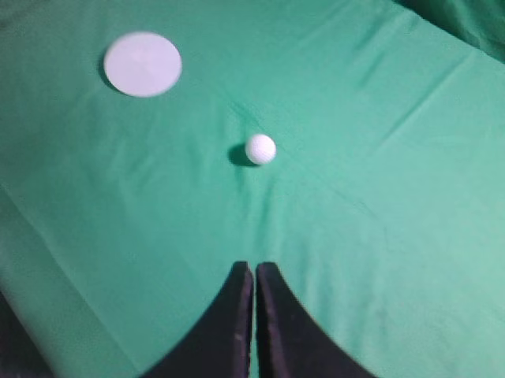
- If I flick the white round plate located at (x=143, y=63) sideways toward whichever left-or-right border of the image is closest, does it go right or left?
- Left
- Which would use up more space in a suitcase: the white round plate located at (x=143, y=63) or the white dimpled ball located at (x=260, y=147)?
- The white round plate
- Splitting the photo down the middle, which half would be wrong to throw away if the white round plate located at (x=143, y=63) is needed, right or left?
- Left
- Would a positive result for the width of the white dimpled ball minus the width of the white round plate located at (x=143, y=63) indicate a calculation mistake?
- Yes
